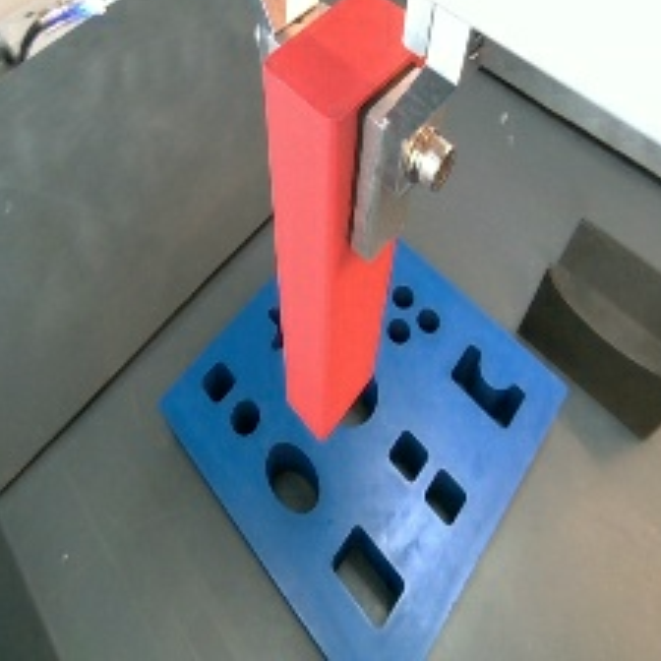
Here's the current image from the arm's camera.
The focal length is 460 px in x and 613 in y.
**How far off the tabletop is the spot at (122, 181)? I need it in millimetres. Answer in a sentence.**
Relative to the tabletop, the height of the spot at (122, 181) is 107 mm.

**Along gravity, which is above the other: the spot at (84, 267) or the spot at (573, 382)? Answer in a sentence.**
Of the spot at (84, 267) and the spot at (573, 382), the spot at (84, 267) is higher.

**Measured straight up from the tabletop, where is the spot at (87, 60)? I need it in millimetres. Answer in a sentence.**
Measured up from the tabletop, the spot at (87, 60) is at 180 mm.

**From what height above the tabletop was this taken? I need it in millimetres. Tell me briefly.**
The camera is 387 mm above the tabletop.

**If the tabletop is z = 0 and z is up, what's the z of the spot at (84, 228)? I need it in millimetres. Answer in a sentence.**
Relative to the tabletop, the height of the spot at (84, 228) is 101 mm.

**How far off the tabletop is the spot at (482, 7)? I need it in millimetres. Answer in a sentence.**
Measured up from the tabletop, the spot at (482, 7) is at 343 mm.

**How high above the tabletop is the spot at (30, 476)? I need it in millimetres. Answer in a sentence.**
Measured up from the tabletop, the spot at (30, 476) is at 0 mm.

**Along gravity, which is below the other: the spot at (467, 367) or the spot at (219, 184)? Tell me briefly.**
The one that's lower is the spot at (467, 367).

